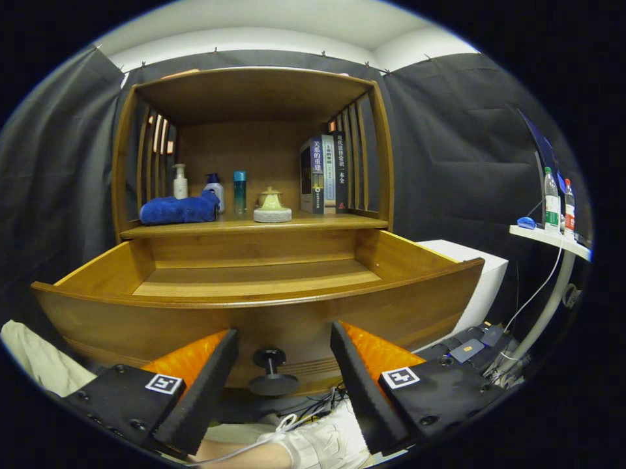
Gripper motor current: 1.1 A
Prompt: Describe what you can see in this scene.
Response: A wooden cabinet with an open, empty drawer stands in front of dark fabric walls. Its shelf holds a rolled or folded cloth, some bottles, a small lidded object and some books. The two jaws of a gripper reach in from the bottom, and a small white table with bottles stands on the right.

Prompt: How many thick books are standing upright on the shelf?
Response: Three

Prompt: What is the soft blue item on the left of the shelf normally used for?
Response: Drying or wiping things

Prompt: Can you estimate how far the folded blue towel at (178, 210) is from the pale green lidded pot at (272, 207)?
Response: ~20.0 centimetres

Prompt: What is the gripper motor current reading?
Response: The gripper motor current is 1.1 A.

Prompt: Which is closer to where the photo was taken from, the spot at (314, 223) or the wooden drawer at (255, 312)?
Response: the wooden drawer

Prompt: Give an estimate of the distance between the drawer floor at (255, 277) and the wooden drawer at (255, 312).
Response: ~30.7 centimetres

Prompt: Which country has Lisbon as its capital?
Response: Lisbon is the capital of Portugal.

